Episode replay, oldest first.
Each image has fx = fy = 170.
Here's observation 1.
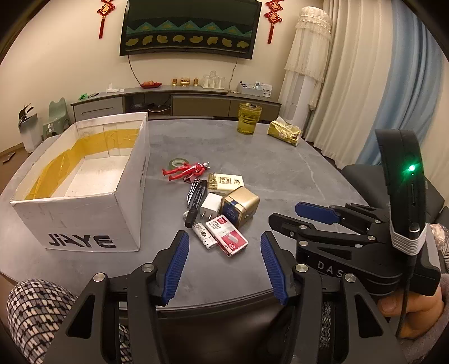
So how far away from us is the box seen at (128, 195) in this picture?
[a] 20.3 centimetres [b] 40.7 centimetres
[a] 20.3 centimetres
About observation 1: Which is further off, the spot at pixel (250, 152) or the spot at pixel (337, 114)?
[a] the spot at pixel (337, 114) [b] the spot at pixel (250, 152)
[a] the spot at pixel (337, 114)
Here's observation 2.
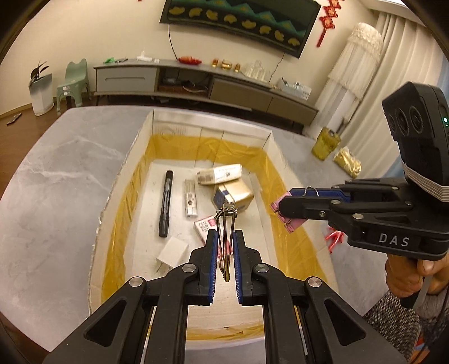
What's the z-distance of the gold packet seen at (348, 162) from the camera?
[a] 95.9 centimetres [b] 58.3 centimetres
[b] 58.3 centimetres
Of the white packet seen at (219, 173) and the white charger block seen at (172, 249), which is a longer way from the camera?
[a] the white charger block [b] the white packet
[b] the white packet
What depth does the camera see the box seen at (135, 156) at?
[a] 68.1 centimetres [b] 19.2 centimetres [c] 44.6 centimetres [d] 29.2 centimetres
[b] 19.2 centimetres
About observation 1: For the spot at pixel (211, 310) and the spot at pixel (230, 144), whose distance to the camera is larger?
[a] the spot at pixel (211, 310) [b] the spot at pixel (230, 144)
[b] the spot at pixel (230, 144)
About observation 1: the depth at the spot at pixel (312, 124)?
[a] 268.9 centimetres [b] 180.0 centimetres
[b] 180.0 centimetres
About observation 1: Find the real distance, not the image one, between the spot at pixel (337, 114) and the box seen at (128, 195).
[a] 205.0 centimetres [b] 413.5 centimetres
[a] 205.0 centimetres
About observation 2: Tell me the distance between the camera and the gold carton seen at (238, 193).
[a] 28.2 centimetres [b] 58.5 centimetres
[a] 28.2 centimetres
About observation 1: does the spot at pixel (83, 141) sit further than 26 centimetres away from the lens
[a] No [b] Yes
[b] Yes
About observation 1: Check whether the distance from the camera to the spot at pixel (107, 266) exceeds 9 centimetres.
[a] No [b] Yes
[b] Yes
